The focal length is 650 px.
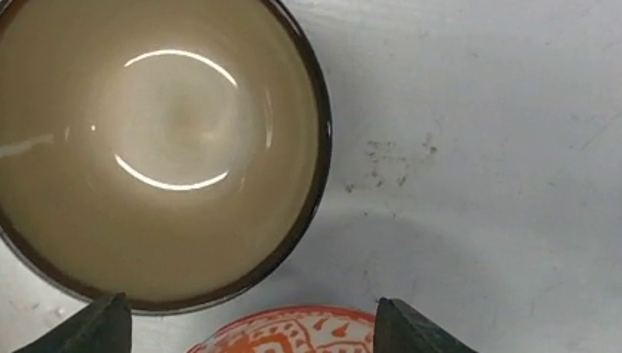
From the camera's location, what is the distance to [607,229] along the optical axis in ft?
0.833

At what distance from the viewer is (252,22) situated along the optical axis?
0.198m

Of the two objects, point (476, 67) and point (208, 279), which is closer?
point (208, 279)

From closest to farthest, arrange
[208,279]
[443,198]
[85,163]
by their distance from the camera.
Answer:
[208,279] < [85,163] < [443,198]

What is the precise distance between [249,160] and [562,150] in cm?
11.7

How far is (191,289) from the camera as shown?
20.3cm

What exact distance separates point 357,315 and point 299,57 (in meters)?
0.082

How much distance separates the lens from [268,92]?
8.75 inches

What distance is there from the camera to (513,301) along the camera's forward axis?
259 millimetres

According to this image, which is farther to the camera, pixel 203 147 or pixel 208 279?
pixel 203 147

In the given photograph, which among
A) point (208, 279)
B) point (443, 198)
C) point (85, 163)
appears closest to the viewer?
point (208, 279)

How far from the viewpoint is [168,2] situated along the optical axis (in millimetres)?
207

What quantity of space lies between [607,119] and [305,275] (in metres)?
0.127

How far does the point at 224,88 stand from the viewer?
241 millimetres

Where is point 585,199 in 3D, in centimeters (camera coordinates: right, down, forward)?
(10.4, 0.9, 25.2)

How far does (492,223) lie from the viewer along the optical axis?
0.254m

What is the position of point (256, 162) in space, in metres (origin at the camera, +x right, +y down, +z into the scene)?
(-0.020, -0.005, 0.235)

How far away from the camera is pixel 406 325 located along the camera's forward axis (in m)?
0.117

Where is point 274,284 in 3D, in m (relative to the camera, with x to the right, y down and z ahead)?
(-0.015, 0.044, 0.258)

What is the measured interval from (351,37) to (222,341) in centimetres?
12.0

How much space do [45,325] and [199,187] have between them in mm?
92

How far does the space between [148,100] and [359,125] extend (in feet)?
0.264

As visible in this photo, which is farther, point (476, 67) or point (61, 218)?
point (476, 67)
